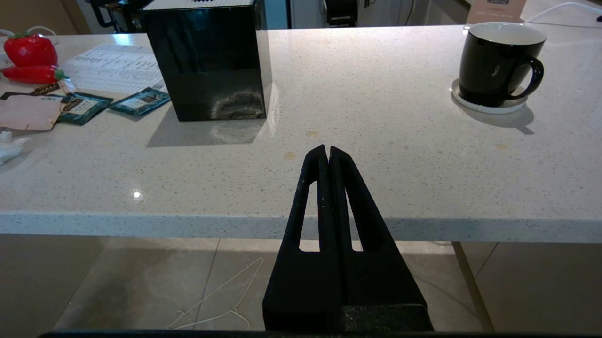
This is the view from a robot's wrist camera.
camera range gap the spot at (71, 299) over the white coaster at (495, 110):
0.738 metres
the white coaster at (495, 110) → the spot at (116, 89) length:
0.612 metres
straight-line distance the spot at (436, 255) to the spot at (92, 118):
1.210 metres
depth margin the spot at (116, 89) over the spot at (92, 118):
0.120 metres
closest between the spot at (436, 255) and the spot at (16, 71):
the spot at (16, 71)
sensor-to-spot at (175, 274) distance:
1.210 metres
